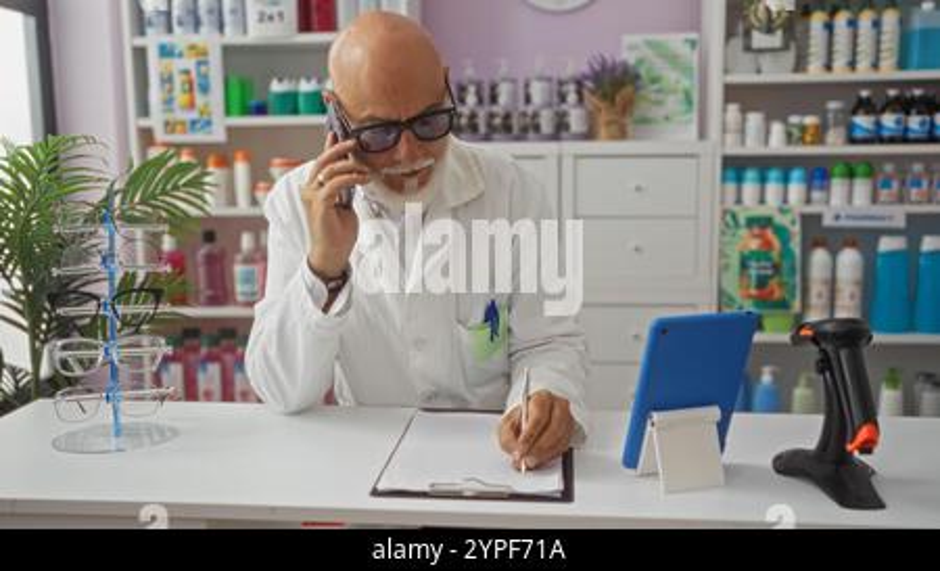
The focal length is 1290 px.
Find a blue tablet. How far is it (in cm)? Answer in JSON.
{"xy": [690, 371], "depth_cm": 147.5}
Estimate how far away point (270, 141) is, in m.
3.266
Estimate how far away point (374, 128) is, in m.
1.650
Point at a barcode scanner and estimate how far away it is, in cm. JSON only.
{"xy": [840, 417], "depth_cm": 146.4}
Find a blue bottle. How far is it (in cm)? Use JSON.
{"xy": [893, 287], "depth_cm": 295.2}
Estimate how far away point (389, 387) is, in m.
1.903
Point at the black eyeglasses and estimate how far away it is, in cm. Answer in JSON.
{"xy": [395, 128], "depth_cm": 165.6}
